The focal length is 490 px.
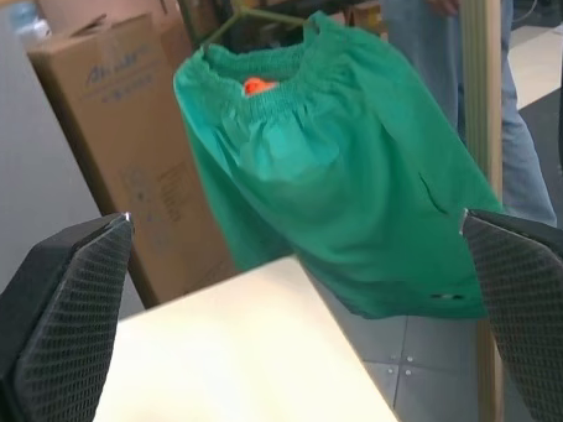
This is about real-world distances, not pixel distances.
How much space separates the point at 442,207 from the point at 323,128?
129 mm

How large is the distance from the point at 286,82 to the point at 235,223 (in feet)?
0.56

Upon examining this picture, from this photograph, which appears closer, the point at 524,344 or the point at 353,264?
the point at 524,344

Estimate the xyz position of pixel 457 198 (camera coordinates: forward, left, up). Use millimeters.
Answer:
(442, -156, 11)

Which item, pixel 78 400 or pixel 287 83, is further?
pixel 287 83

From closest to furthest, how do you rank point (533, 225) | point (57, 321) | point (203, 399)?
point (57, 321)
point (533, 225)
point (203, 399)

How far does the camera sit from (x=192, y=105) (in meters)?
0.49

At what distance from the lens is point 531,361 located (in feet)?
0.28

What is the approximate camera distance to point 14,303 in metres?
0.07

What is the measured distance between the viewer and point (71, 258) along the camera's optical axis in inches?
2.98

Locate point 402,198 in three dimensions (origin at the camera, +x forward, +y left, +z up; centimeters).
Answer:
(45.4, -11.1, 1.1)

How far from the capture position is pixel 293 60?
0.50m

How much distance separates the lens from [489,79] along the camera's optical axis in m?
0.47

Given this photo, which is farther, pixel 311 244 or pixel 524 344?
pixel 311 244

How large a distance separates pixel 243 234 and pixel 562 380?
492mm

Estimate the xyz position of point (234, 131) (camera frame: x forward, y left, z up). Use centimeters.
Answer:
(47.0, 4.6, 7.7)

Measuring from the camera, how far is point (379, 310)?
0.53 m

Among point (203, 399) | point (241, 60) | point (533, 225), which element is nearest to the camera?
point (533, 225)

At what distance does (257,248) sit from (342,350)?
0.20 m

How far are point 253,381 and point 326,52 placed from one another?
0.30 meters

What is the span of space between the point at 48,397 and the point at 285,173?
38.8cm

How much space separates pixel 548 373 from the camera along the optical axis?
80 mm

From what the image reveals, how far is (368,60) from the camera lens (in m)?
0.44
